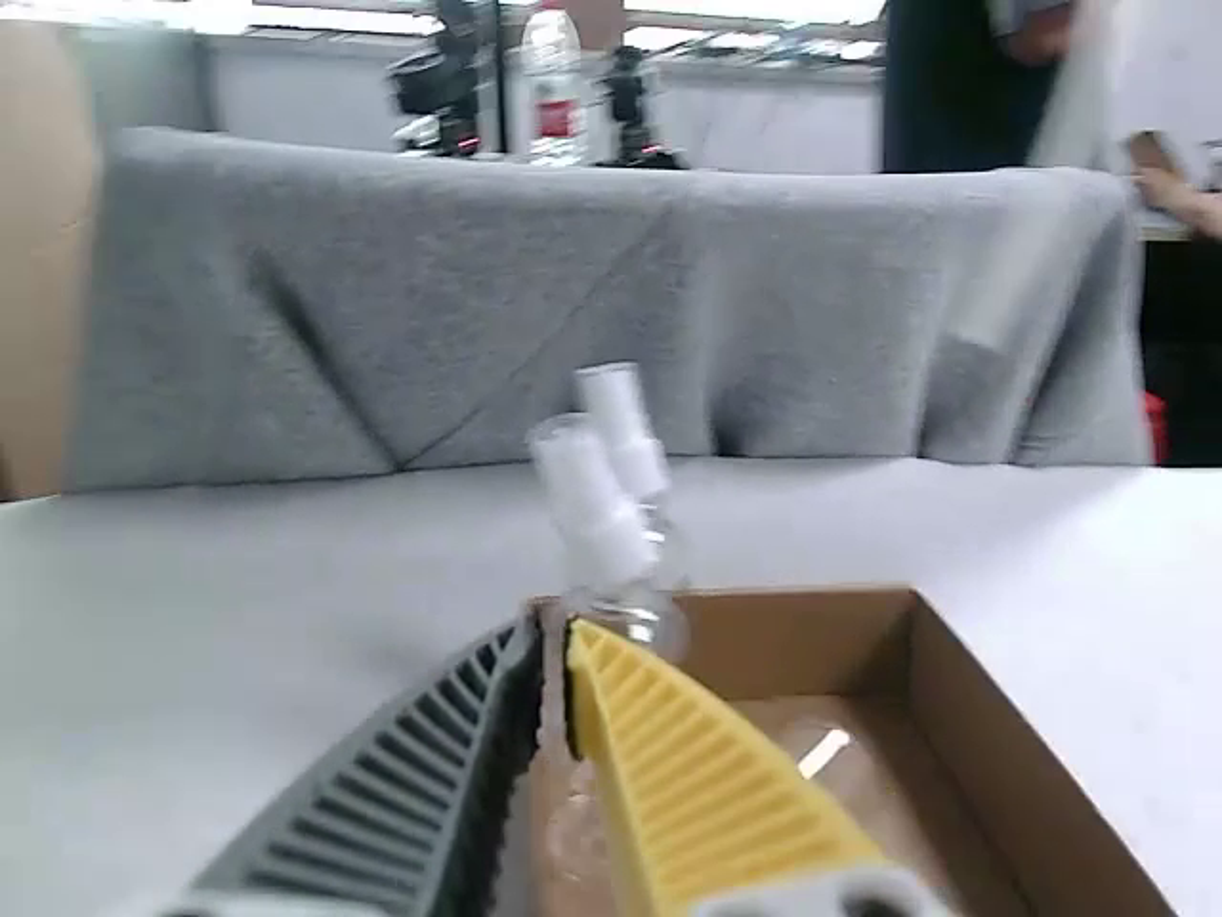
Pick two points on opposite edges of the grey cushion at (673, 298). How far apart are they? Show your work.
Real size: about 49.0 cm
Endpoints: (90, 310), (1140, 289)
Size in pixels = sqrt((1140 - 90)^2 + (310 - 289)^2) = 1050 px
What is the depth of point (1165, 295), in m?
1.829
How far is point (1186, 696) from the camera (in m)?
0.352
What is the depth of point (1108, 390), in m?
0.480
